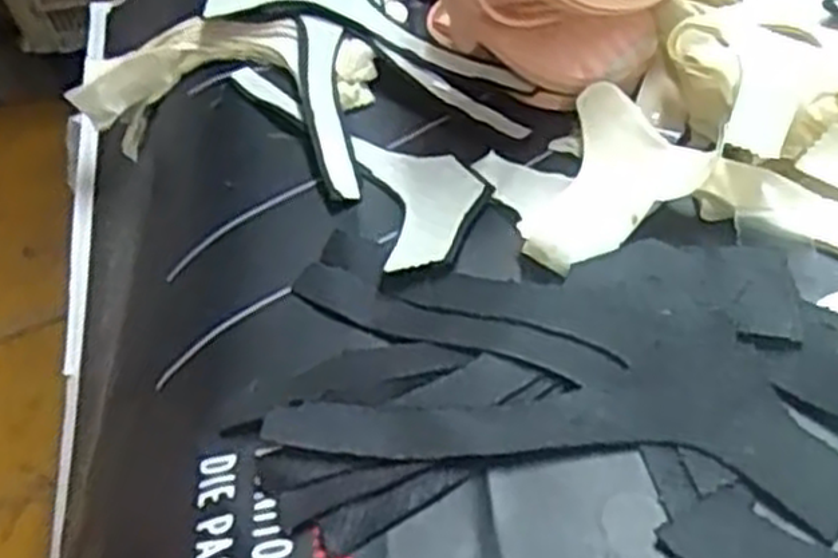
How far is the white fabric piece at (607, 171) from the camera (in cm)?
40.2
